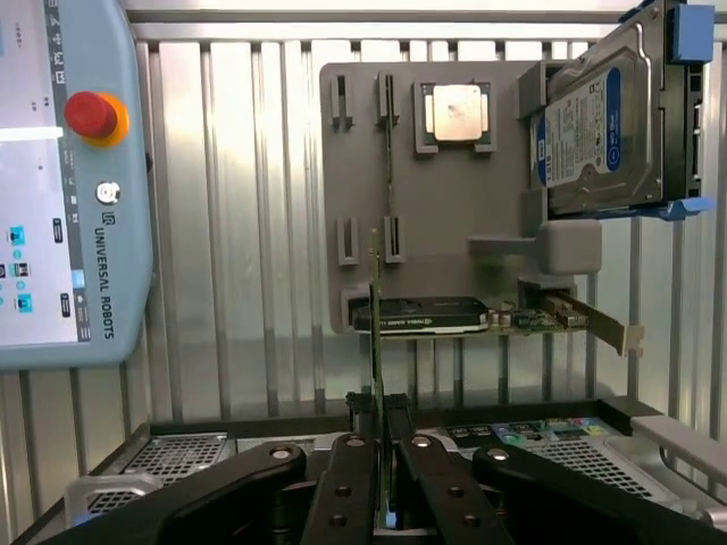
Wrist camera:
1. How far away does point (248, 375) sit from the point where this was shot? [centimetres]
It's roughly 37.2 cm from the lens.
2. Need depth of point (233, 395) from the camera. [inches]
I'd estimate 14.6 in.
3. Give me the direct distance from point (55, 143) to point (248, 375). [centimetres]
Best guess: 22.2 cm.
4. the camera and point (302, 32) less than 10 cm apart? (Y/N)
N
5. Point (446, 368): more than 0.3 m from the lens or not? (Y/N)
Y
